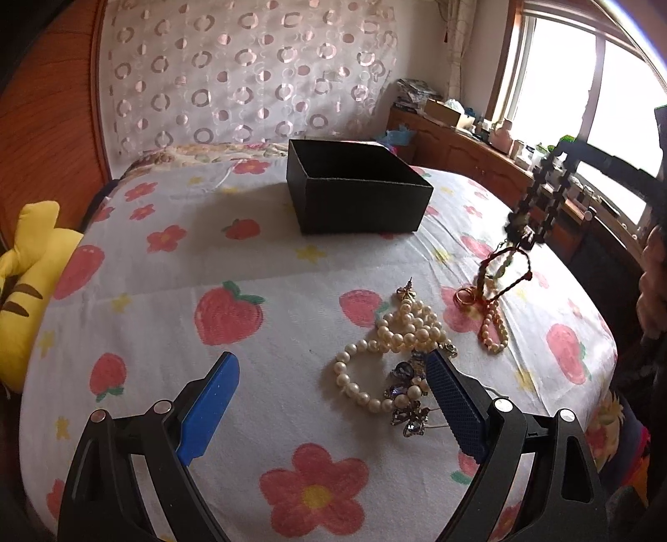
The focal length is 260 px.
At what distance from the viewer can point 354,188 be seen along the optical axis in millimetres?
206

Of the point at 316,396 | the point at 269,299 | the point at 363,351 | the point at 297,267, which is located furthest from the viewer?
the point at 297,267

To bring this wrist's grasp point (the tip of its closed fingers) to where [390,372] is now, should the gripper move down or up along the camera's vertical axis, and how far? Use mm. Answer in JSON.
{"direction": "down", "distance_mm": 20}

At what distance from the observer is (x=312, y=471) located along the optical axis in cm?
10.3

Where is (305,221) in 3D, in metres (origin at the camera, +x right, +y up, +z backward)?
(-0.024, 0.055, -0.219)

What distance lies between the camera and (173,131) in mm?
1415

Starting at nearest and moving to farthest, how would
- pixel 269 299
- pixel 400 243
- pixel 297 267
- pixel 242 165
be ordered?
1. pixel 269 299
2. pixel 297 267
3. pixel 400 243
4. pixel 242 165

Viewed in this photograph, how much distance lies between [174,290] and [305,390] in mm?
123

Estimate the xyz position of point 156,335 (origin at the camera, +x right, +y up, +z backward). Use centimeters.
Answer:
(-11.8, -3.5, -14.0)

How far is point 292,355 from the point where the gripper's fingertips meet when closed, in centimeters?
3.2

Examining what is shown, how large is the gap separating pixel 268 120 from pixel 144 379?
2.072 meters

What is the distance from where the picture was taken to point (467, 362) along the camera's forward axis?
0.160 meters

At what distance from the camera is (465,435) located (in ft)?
0.218

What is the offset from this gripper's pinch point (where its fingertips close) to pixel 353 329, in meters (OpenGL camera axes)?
(0.014, 0.004, -0.039)

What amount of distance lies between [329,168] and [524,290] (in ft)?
0.910

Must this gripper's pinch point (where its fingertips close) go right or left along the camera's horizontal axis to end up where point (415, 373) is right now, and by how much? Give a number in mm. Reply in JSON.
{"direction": "right", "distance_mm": 49}

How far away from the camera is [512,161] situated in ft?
3.619

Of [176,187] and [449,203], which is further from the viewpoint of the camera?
[449,203]

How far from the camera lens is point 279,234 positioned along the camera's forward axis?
0.750 ft

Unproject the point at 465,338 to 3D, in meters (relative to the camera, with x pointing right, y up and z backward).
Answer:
(0.101, -0.042, -0.175)

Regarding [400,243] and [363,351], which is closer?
[363,351]

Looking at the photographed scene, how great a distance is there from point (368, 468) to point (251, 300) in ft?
0.428

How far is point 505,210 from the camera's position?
0.389 meters

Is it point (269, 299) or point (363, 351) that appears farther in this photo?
point (269, 299)

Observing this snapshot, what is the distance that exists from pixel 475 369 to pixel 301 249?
0.169m

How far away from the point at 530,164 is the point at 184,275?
1.703 m

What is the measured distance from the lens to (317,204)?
210 millimetres
